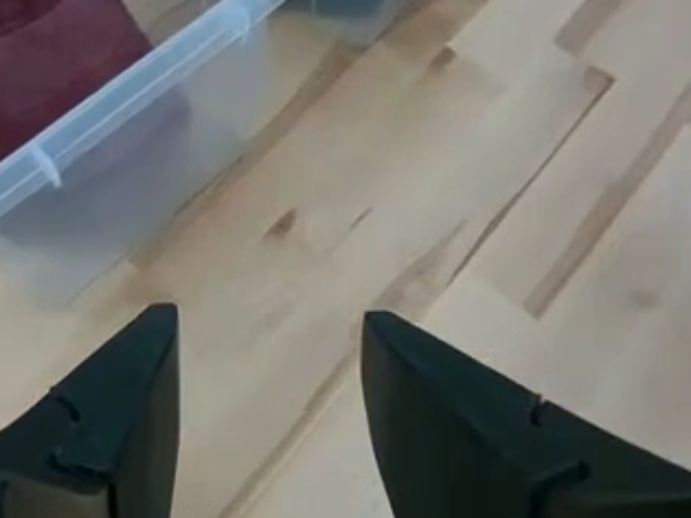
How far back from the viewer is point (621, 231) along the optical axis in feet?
1.320

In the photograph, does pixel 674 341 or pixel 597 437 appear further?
pixel 674 341

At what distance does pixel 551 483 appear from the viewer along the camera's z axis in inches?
2.57

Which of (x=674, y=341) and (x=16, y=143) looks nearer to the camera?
(x=16, y=143)

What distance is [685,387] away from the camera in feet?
1.230

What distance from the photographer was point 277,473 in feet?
1.096

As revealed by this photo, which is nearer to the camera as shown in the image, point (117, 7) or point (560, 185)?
point (117, 7)

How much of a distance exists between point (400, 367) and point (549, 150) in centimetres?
34.8

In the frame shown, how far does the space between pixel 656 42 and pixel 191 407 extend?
0.345m

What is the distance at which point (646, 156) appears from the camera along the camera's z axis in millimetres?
422

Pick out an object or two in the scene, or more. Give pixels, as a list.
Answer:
- clear bin [112, 143]

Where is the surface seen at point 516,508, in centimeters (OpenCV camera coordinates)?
(1.5, 2.2, 6.9)

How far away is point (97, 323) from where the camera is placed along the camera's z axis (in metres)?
0.347

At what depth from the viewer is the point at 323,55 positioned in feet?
1.390

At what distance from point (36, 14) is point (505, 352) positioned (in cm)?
27.6

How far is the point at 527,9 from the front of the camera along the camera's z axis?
454 millimetres

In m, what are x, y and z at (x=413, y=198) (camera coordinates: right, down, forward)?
(0.035, -0.033, 0.395)
